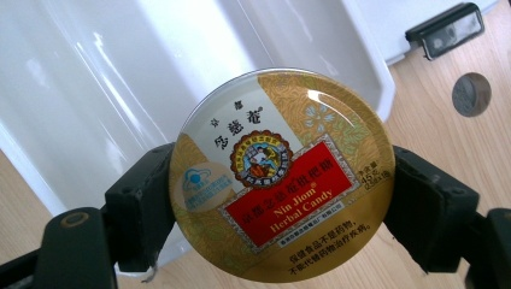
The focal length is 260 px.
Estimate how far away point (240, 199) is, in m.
0.071
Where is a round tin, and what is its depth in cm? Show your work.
Position in the image: (283, 175)
Endpoints: (170, 175), (393, 175)
Apparent size = 393 - 170 = 223 px
Real size ≈ 6.3 cm
Distance from the camera = focal length · real size / apparent size = 260 · 6.3 / 223 = 7.3 cm
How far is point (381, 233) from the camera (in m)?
0.284
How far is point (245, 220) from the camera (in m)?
0.072
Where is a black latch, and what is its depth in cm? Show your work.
Position in the image: (447, 29)
Endpoints: (420, 45), (481, 13)
Apparent size = √((481 - 420)² + (45 - 13)²) = 69 px
Real size ≈ 6.5 cm
Distance from the camera = focal length · real size / apparent size = 260 · 6.5 / 69 = 24.5 cm
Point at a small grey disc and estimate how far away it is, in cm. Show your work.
Position in the image: (470, 95)
Endpoints: (471, 72), (471, 116)
Apparent size = 116 - 72 = 44 px
Real size ≈ 4.8 cm
Distance from the camera = focal length · real size / apparent size = 260 · 4.8 / 44 = 28.4 cm
